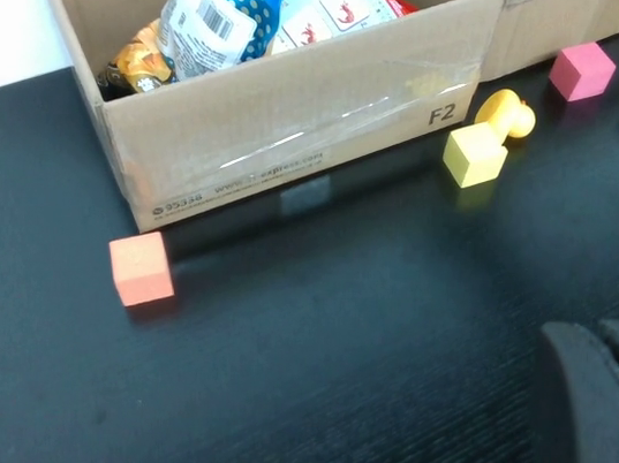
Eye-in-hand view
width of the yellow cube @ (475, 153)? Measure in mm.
I'd put it at 50 millimeters.

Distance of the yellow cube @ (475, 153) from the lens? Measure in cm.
Depth: 59.1 centimeters.

